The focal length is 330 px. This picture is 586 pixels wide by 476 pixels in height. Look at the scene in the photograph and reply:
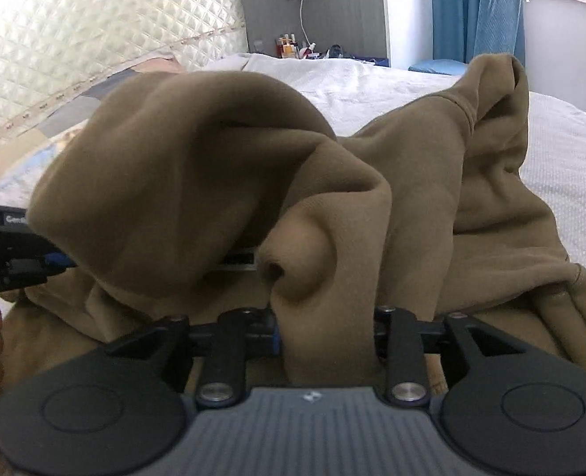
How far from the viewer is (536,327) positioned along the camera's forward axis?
0.571 ft

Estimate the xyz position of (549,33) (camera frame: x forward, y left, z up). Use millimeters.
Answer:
(1265, -1579, 1265)

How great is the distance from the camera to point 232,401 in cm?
5.7

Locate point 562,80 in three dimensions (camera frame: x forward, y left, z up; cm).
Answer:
(139.9, -172.2, 100.2)

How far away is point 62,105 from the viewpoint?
70.6 centimetres

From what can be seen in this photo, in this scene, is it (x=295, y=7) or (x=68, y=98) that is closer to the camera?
(x=68, y=98)

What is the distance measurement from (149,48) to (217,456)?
3.764ft

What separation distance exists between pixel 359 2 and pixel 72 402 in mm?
1619

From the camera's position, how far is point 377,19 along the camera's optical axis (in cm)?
120.4

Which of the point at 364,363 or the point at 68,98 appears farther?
the point at 68,98

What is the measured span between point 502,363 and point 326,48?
65.34 inches

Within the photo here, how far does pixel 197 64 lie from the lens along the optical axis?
1035 mm

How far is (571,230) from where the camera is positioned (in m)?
0.26

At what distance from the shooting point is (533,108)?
516mm

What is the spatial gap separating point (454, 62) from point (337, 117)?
1.53m

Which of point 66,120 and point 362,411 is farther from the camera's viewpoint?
point 66,120

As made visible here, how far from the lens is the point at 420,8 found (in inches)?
56.54
